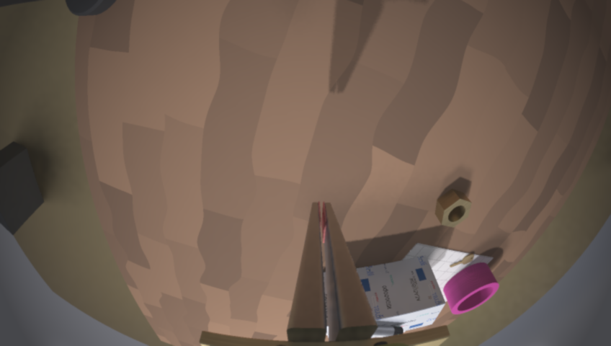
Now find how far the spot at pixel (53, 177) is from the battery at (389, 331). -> around 2034 millimetres
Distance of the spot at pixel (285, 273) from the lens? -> around 309 millimetres
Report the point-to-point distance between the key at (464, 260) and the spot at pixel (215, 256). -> around 380 millimetres
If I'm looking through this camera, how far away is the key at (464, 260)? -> around 305 millimetres
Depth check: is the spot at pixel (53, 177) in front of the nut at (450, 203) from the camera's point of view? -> no
